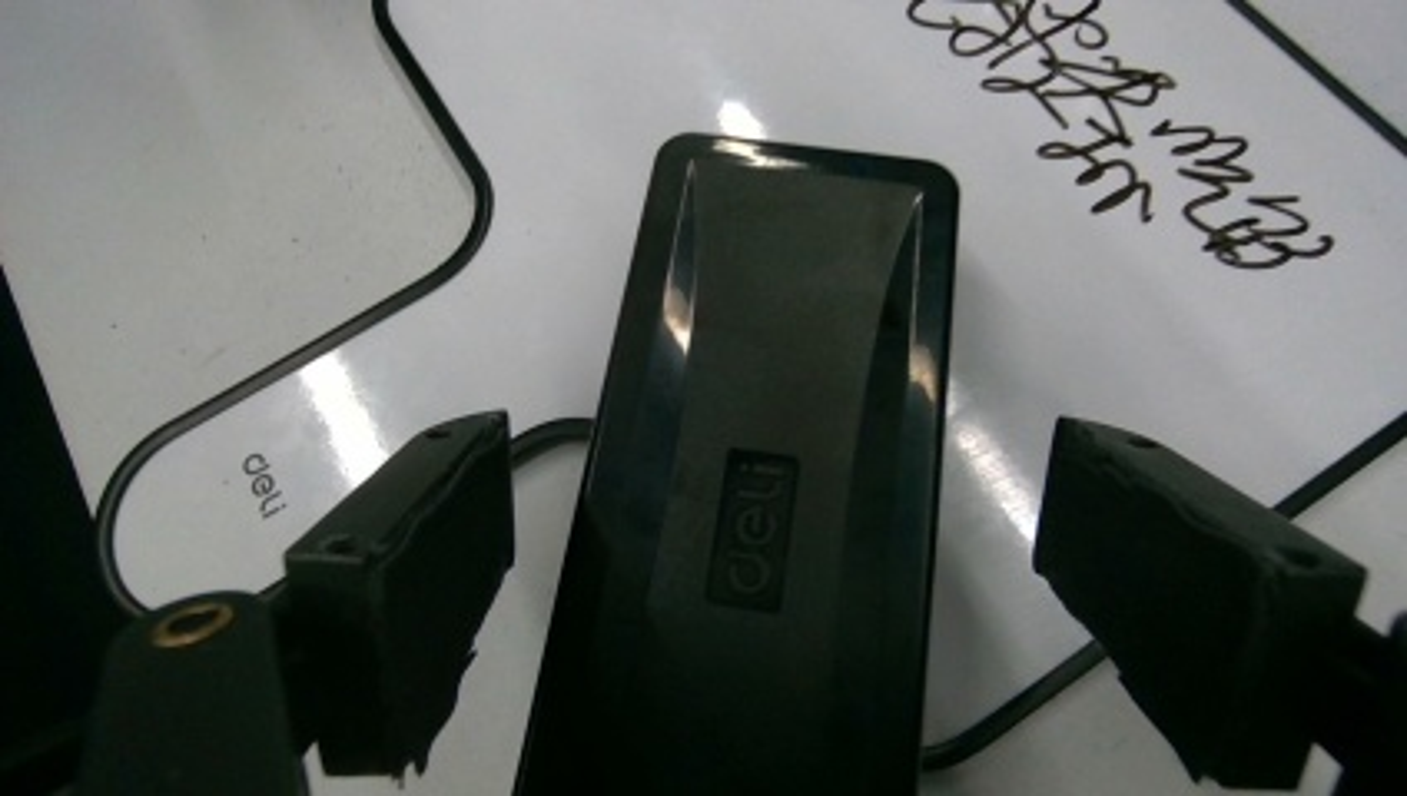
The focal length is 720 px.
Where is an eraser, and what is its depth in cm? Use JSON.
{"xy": [764, 482], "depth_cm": 9.8}
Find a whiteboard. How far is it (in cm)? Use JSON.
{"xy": [579, 164], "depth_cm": 15.1}
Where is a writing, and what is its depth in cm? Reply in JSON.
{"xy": [1129, 134], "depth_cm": 14.8}
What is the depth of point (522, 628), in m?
0.125
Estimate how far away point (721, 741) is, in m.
0.074
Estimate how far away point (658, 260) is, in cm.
10.7
